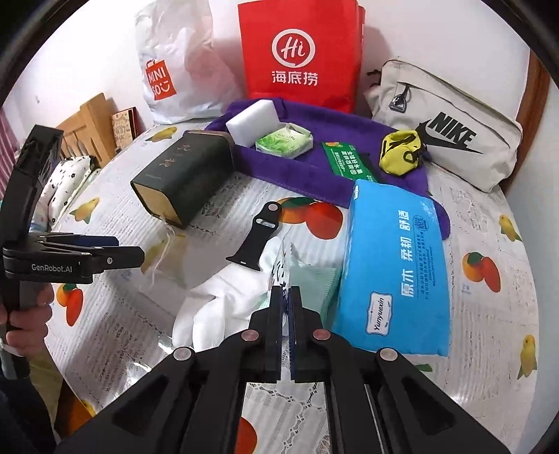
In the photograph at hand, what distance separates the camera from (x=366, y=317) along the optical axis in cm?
11.9

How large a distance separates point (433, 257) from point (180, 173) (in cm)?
24.9

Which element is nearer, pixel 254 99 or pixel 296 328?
pixel 296 328

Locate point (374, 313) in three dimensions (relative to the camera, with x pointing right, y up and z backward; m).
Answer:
(0.056, -0.047, -0.119)

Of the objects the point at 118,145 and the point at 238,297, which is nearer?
the point at 238,297

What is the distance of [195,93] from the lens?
343 mm

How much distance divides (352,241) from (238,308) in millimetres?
102

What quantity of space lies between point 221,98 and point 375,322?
484mm

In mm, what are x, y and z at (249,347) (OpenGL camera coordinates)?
(-13, -42, -73)

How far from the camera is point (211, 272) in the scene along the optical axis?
0.666 ft

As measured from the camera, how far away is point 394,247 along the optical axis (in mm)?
145

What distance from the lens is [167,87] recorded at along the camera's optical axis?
0.320 m

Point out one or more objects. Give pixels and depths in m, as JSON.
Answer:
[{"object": "white glove", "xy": [224, 311], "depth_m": 0.153}, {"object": "purple towel", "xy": [314, 168], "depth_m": 0.235}]

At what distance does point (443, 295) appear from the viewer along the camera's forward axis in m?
0.120

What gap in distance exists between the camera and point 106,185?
0.304 meters

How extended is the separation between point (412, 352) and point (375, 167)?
266 mm

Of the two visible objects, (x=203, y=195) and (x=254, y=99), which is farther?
(x=254, y=99)

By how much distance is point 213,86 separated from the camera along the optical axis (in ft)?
1.158
